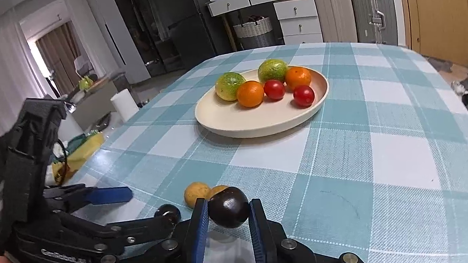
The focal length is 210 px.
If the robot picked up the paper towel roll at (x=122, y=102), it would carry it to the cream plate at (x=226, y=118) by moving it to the right in the frame.
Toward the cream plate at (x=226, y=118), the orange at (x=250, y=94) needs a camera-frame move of 3.4 cm to the left, 3.1 cm down and 2.1 cm forward.
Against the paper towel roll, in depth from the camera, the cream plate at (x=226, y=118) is closer.
